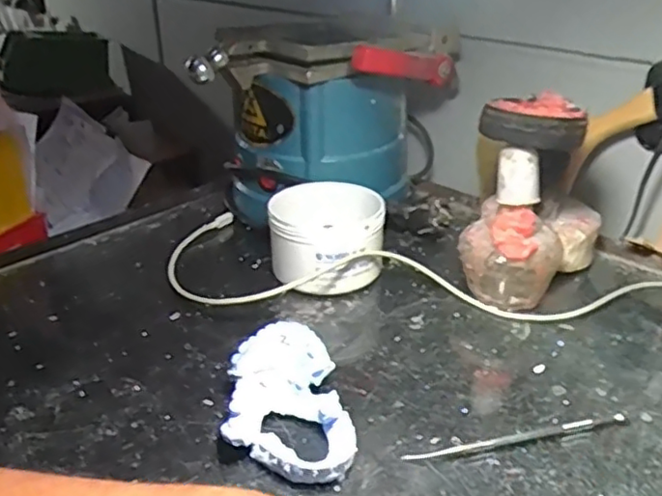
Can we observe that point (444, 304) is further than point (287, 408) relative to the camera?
Yes

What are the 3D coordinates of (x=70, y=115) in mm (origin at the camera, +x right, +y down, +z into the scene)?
(-329, -168, 829)

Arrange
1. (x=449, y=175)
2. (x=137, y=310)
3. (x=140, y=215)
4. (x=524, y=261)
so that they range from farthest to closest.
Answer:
(x=449, y=175) > (x=140, y=215) > (x=137, y=310) > (x=524, y=261)

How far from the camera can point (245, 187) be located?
629 mm

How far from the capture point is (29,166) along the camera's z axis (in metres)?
0.655

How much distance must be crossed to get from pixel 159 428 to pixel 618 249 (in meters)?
0.416

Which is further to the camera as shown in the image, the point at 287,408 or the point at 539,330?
the point at 539,330

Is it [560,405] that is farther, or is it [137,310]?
[137,310]

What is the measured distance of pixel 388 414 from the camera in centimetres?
40.1

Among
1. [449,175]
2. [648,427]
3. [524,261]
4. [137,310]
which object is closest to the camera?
[648,427]

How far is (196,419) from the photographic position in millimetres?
396

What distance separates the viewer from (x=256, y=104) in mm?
575

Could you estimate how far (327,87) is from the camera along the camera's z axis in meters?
0.548

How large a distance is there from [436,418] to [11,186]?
0.480 m

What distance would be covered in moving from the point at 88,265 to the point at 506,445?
15.21 inches

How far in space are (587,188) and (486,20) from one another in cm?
24.4

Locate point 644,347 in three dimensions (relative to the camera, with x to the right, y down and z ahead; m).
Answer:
(0.218, 0.069, 0.457)

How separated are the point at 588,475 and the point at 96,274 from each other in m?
0.414

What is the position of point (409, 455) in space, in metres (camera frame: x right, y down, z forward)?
(0.044, 0.116, 0.367)

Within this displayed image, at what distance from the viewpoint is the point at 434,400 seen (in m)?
0.410

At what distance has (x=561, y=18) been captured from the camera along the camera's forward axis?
0.749 meters

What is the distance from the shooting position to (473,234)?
48.9 cm

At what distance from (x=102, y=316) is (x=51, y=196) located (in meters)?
0.371
